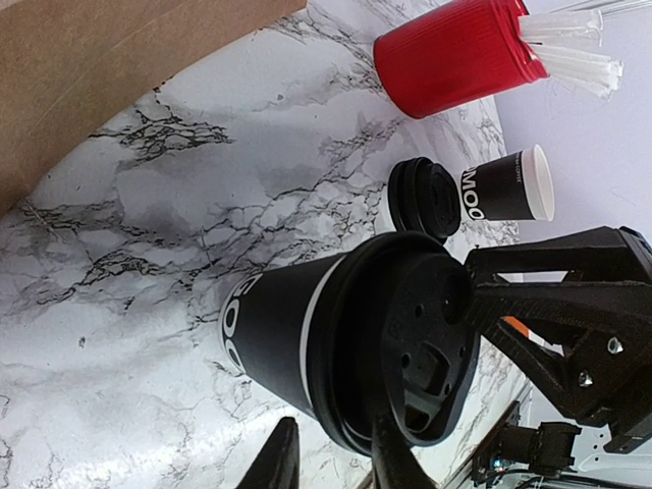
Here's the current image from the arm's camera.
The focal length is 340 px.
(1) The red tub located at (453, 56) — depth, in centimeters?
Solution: 26cm
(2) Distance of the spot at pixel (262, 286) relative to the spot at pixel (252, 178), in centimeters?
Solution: 8cm
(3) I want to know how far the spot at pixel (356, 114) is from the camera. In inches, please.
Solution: 11in
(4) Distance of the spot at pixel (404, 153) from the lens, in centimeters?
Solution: 33cm
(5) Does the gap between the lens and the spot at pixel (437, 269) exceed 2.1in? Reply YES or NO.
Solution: YES
